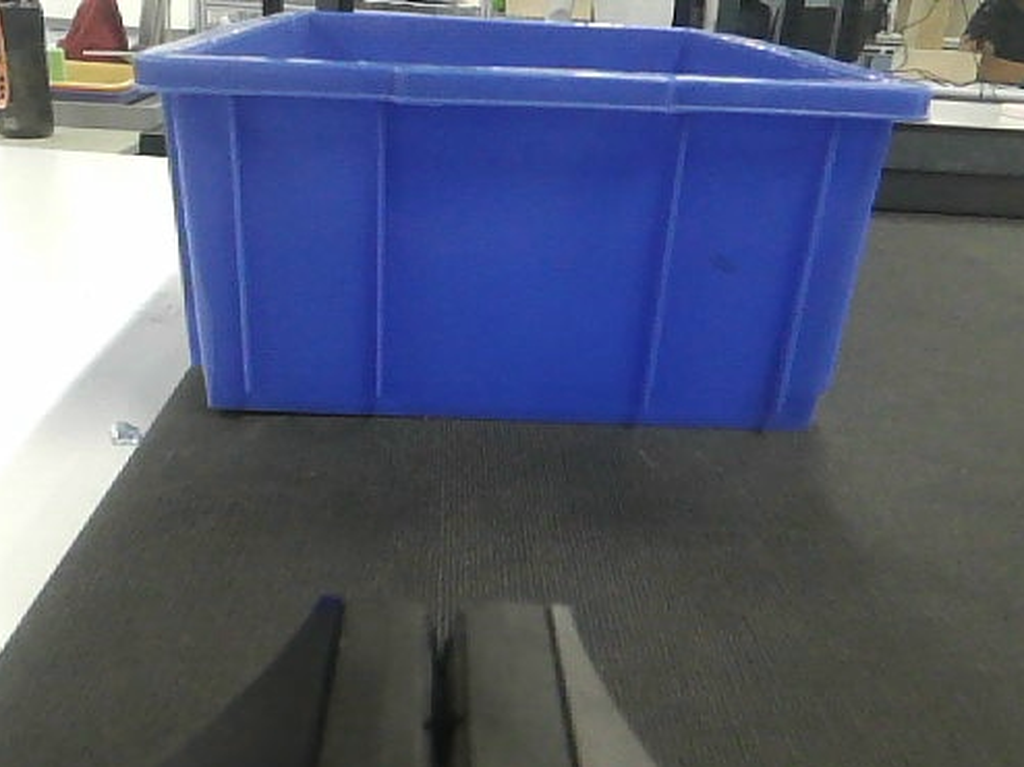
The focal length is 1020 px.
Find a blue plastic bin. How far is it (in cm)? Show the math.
Position in the image: (446, 216)
Edge pixels: (176, 207), (864, 231)
Span in pixels = √((864 − 176)² + (231 − 207)²) = 688 px
True span ≈ 31.9 cm
Depth = focal length × true span ÷ span in pixels = 1020 × 31.9 ÷ 688 = 47.3 cm
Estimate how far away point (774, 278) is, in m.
0.488
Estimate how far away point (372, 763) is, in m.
0.083
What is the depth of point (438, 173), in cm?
46.5
